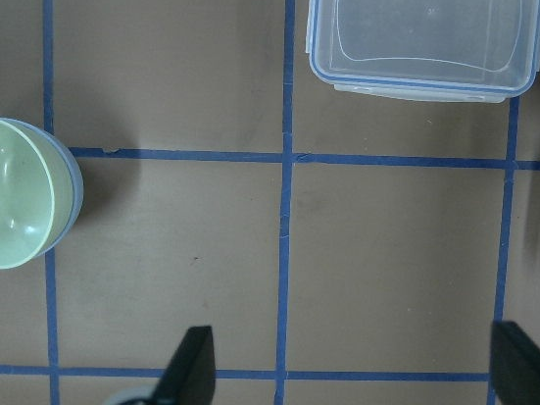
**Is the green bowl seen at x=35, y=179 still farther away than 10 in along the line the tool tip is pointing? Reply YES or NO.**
YES

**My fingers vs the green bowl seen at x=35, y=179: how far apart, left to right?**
29.5 cm left.

